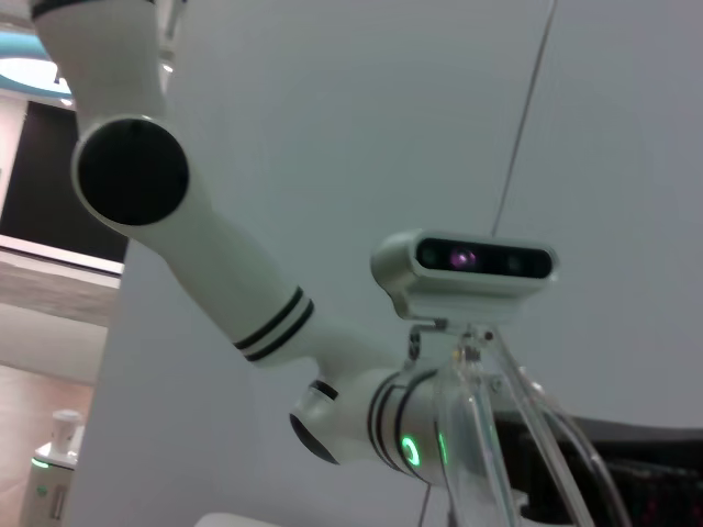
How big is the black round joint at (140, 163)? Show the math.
Real size: about 5.6 cm
Opposite edges: (95, 209), (171, 134)
Size in the image = sqrt((171 - 95)^2 + (209 - 134)^2) = 107 px
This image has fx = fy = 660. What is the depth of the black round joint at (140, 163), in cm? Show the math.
Distance from the camera = focal length * real size / size in the image = 660 * 5.6 / 107 = 34.5 cm
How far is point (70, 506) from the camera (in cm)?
72.9
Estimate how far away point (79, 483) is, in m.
0.727
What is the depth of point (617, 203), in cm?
69.2
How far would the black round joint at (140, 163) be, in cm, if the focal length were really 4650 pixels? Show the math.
Distance from the camera = focal length * real size / size in the image = 4650 * 5.6 / 107 = 243.4 cm
